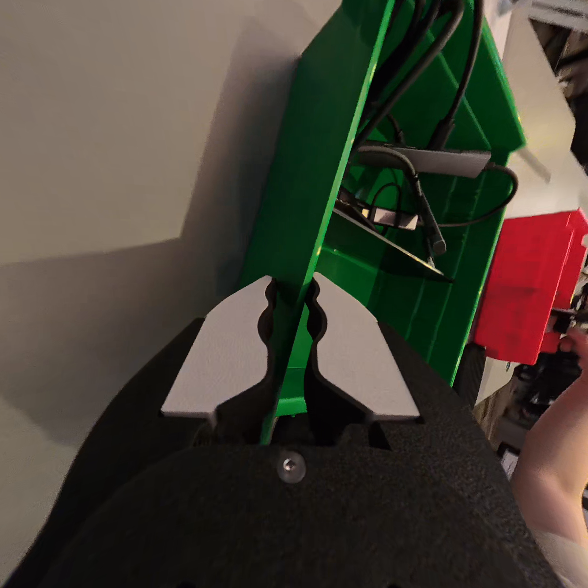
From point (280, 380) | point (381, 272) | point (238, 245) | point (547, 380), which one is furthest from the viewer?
point (547, 380)

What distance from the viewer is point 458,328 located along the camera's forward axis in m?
0.24

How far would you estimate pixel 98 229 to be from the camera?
0.15m

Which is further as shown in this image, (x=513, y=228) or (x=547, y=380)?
(x=547, y=380)

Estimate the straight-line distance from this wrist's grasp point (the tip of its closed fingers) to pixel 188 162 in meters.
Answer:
0.11

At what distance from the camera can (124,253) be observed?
0.511 ft

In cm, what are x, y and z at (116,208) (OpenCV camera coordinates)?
(-10.8, -5.2, 14.9)

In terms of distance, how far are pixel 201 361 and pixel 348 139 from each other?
0.11 meters

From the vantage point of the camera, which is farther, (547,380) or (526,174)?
(547,380)

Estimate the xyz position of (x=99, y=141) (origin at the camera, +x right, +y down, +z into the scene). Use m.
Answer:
(-0.110, -0.086, 0.139)

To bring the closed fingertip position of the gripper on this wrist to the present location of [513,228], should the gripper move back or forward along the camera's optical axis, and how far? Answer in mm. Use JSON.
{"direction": "forward", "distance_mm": 346}

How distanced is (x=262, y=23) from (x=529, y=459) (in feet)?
2.62

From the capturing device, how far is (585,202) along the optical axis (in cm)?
108.2

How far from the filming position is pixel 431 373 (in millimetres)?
74

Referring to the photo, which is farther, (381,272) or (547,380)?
(547,380)

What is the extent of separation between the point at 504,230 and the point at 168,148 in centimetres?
61.5

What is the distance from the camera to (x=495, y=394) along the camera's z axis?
3.29m

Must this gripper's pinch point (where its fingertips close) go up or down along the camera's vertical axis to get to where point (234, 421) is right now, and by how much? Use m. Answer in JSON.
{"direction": "down", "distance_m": 0.043}

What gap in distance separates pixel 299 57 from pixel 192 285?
0.652ft

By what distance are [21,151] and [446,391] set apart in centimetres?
21.2

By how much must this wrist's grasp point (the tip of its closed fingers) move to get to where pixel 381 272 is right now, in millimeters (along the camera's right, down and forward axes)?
(105, -18, 149)

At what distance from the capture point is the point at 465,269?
24.6 cm

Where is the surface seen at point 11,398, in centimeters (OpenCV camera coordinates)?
(-15.9, 5.9, 13.8)

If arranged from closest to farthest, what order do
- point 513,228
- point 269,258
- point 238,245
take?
point 269,258, point 238,245, point 513,228

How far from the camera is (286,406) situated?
0.19 metres

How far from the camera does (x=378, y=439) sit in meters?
0.06

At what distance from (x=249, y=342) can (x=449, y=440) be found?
0.06 metres
